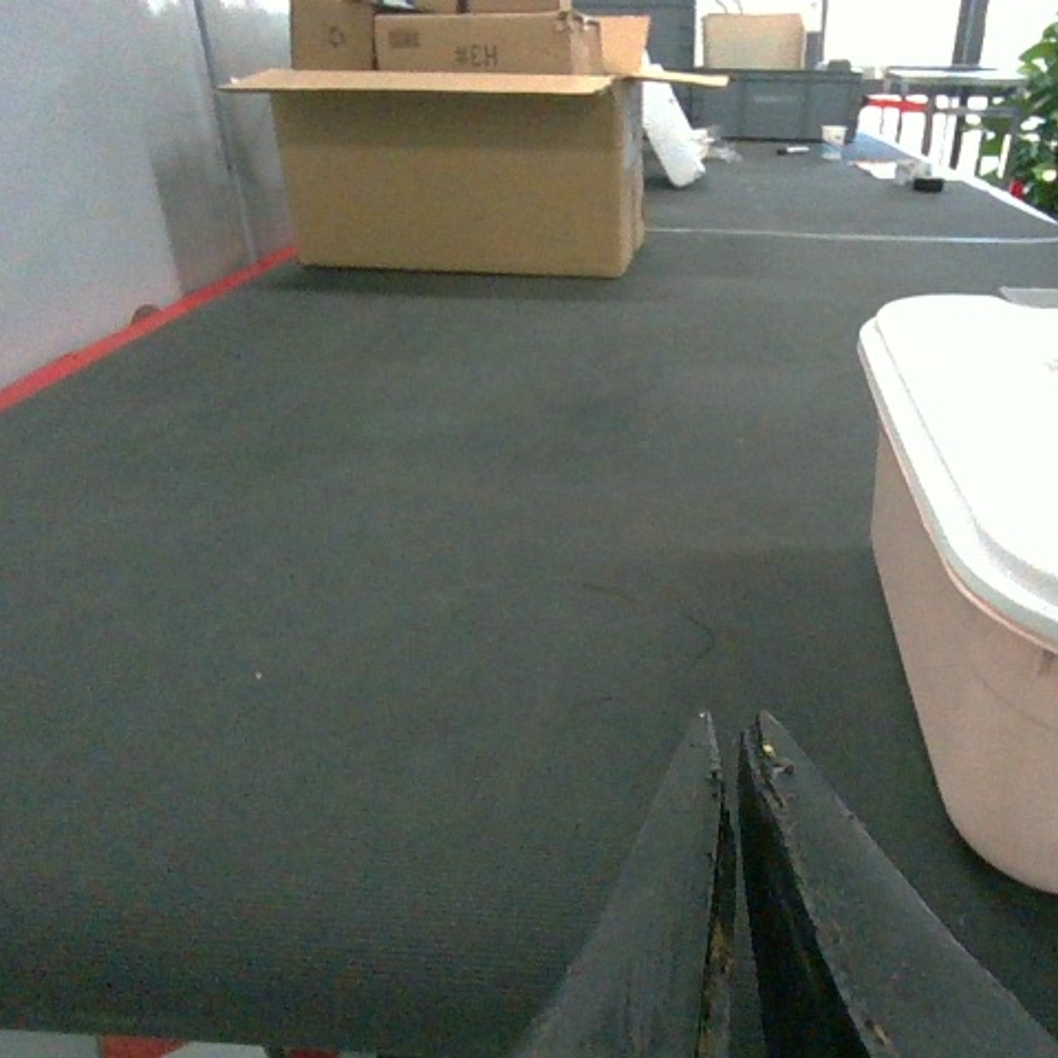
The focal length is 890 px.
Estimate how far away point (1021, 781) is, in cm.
30.5
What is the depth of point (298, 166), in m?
1.173
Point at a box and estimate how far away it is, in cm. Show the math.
Position in the image: (340, 49)
Edges: (292, 35), (373, 35)
Span in the image = 373 - 292 = 81 px
Physical span ≈ 10.3 cm
Distance = focal length × physical span / span in the image = 890 × 10.3 / 81 = 113.2 cm
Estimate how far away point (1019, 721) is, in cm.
29.5
